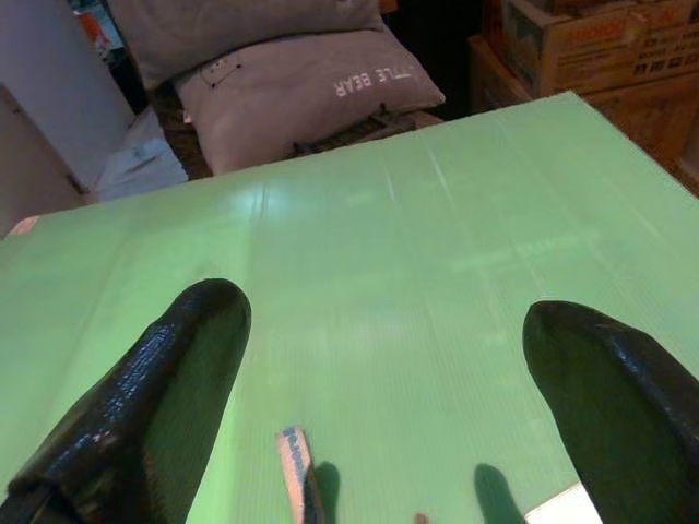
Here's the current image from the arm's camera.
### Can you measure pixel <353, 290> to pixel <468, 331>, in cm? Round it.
8 cm

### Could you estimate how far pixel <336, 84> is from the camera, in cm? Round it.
69 cm

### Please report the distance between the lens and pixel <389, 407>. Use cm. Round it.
25 cm

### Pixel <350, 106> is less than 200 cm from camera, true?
Yes

